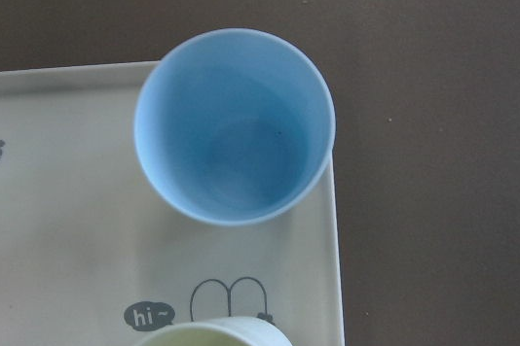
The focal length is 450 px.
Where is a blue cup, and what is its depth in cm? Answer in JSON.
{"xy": [236, 112], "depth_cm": 24.4}
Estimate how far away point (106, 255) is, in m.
0.254
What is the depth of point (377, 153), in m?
0.250
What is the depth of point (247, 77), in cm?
20.7
